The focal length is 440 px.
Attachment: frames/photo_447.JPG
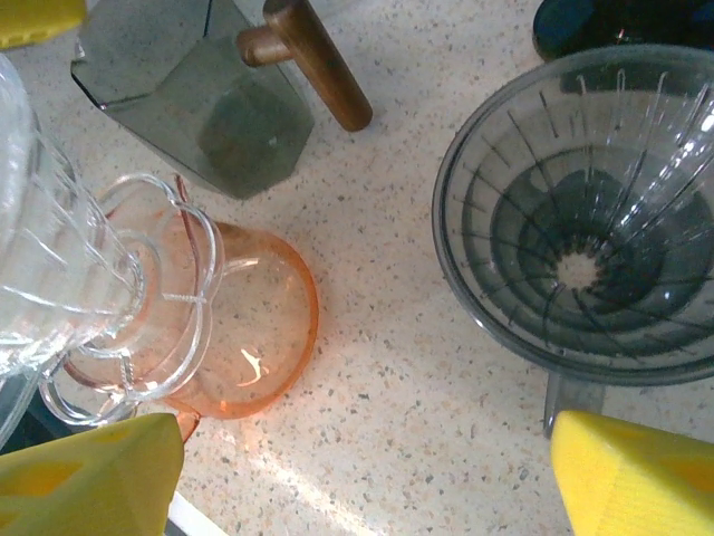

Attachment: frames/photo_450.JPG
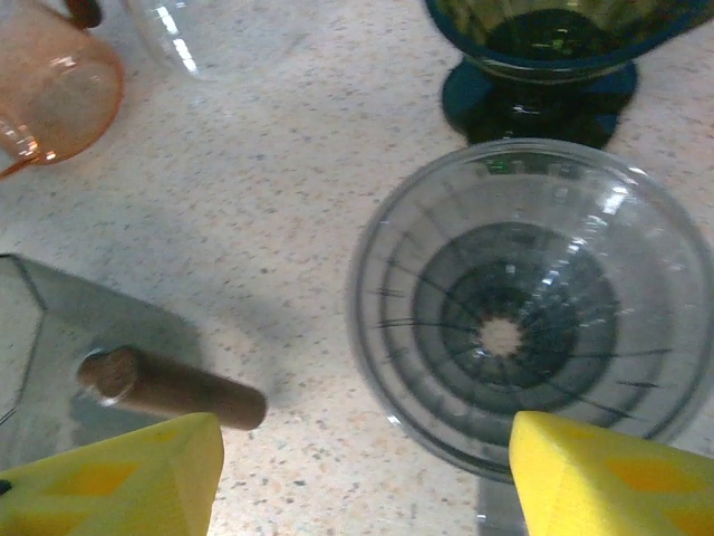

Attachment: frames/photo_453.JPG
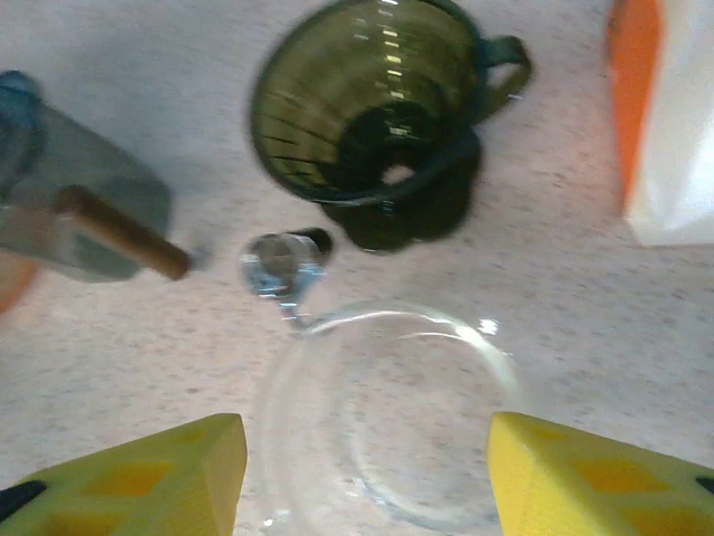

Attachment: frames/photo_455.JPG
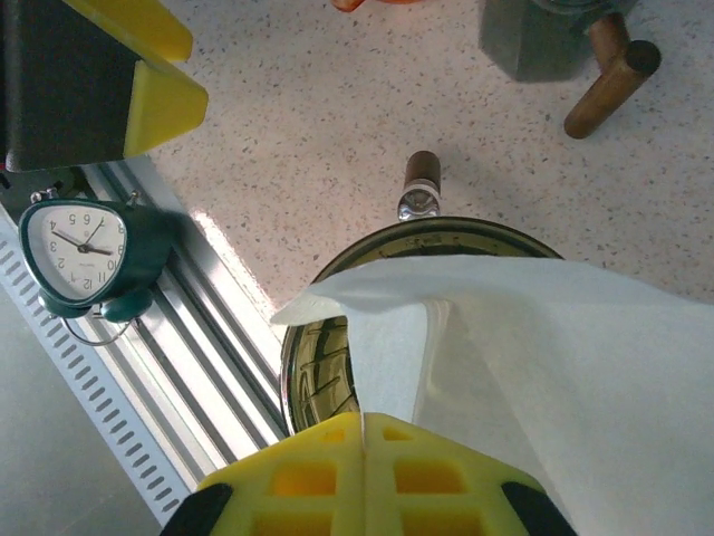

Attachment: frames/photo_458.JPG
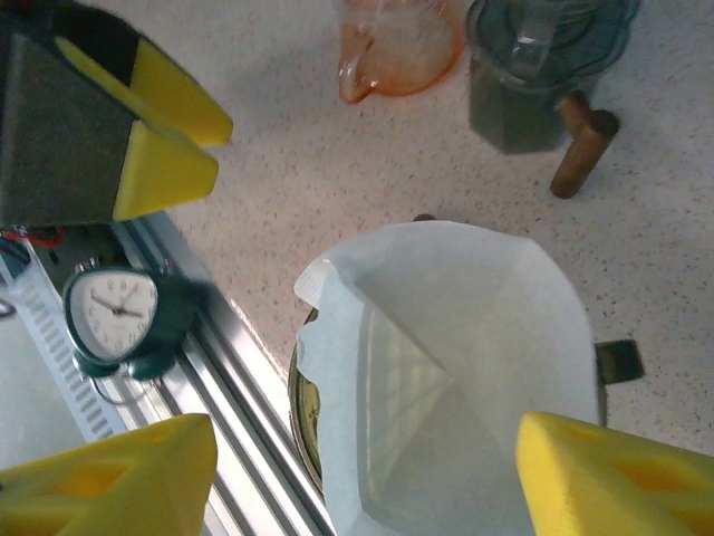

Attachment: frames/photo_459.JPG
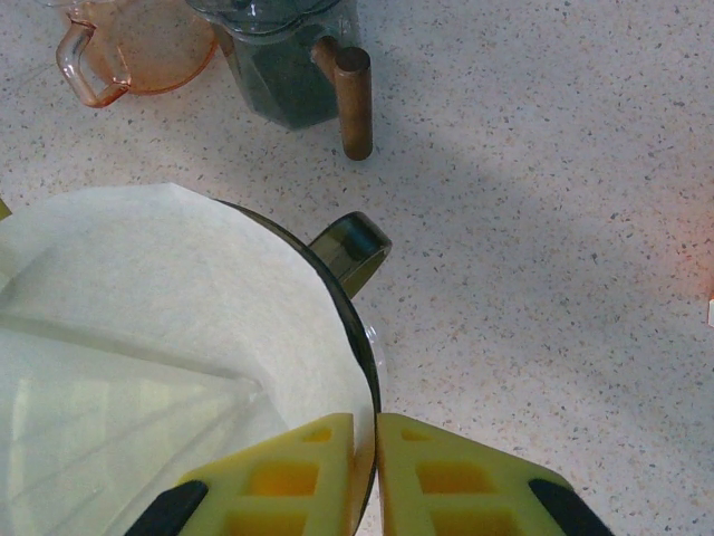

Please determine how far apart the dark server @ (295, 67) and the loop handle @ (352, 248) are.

I get 178 mm.

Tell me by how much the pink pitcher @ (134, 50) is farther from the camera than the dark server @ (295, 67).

Depth difference is 78 mm.

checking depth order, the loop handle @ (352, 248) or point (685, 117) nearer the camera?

The loop handle @ (352, 248) is closer to the camera.

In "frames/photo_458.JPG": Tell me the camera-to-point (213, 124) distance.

It's 247 mm away.

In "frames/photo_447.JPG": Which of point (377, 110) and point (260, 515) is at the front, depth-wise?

Should be point (260, 515).

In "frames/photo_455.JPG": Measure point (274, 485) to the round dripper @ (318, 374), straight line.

Close to 95 mm.

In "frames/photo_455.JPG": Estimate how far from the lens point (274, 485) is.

Point (274, 485) sits about 68 mm away.

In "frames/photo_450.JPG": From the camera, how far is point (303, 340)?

Its depth is about 228 mm.

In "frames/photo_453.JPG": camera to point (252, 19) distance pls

I'd estimate 331 mm.

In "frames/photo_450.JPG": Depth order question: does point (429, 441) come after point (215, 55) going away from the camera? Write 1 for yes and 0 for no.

0

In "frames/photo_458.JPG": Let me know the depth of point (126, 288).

Around 342 mm.

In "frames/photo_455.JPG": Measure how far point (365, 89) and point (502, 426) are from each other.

roughly 258 mm

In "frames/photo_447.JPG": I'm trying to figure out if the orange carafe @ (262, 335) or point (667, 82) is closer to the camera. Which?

Point (667, 82) is nearer.

